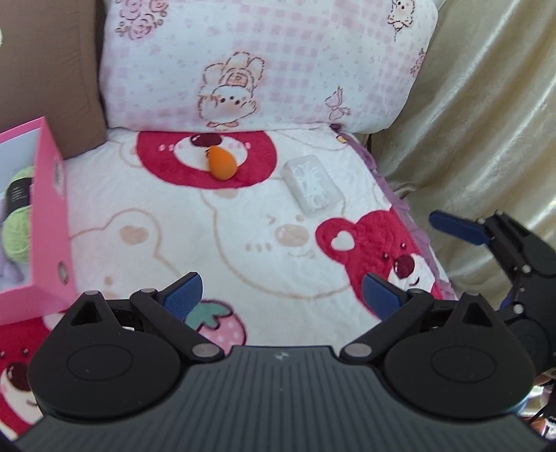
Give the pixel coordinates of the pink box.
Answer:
[49, 216]

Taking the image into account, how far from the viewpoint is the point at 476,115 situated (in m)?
0.509

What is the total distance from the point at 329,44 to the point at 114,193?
0.397 m

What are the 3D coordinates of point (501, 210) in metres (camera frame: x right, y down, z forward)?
(0.539, -0.010, 0.460)

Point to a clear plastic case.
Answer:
(313,190)

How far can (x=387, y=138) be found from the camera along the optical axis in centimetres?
73.5

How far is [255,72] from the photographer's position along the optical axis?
349 mm

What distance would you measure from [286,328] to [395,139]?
0.663 meters

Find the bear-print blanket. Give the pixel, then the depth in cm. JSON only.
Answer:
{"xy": [243, 243], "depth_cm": 32.6}

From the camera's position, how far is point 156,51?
0.256 metres

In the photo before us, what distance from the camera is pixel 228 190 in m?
0.359

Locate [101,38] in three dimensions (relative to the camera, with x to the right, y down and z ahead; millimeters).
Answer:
(-244, -240, 227)

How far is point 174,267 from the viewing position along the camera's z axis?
28.2 cm

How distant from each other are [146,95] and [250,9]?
0.605 feet

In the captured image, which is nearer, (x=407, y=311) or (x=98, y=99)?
(x=407, y=311)

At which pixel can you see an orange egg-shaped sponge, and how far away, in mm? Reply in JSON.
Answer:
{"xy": [222, 162], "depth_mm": 350}

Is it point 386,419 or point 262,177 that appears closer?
point 386,419

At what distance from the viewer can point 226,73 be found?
0.328 m

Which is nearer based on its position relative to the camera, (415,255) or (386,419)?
(386,419)

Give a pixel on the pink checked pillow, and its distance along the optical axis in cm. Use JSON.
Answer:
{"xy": [264, 63], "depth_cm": 34.2}

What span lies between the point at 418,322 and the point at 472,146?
68.2 centimetres

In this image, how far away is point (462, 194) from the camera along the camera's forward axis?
55.5 centimetres
